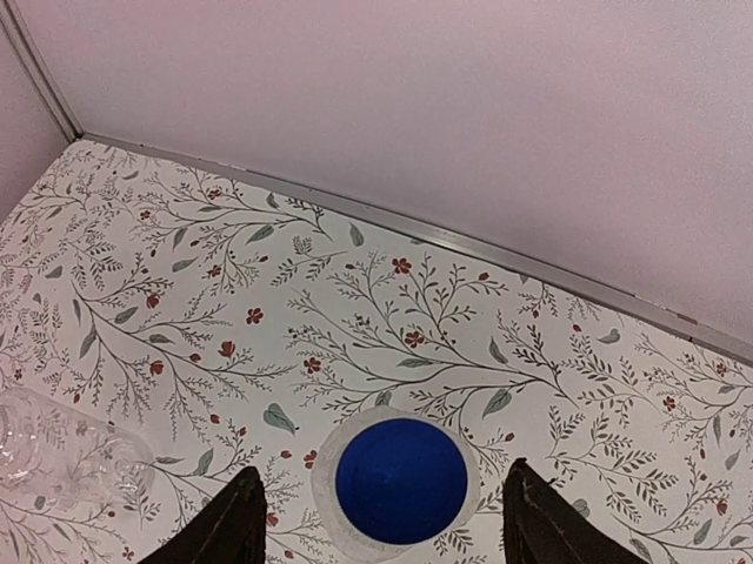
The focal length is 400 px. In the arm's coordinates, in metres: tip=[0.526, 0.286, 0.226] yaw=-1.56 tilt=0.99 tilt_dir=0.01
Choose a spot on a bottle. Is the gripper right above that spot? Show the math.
Bottle: pixel (61, 455)
Spot straight below the gripper: (383, 485)
Error right in the picture ≈ -0.311 m
Error up in the picture ≈ 0.003 m
Picture right, in the arm's axes = (cos(yaw), sin(yaw)) = (cos(-1.56), sin(-1.56)) = (0.011, -1.000)
Picture up, in the arm's axes = (-sin(yaw), cos(yaw)) = (1.000, 0.011)
Move = error right × picture right + error up × picture up = -0.311 × (0.011, -1.000) + 0.003 × (1.000, 0.011) = (0.000, 0.311) m
New position = tip + move = (0.526, 0.286) + (0.000, 0.311) = (0.526, 0.597) m
Distance to move = √(0.000² + 0.311²) = 0.311 m
Lined up (within 0.02 m)? 0.311 ≥ 0.02, so no
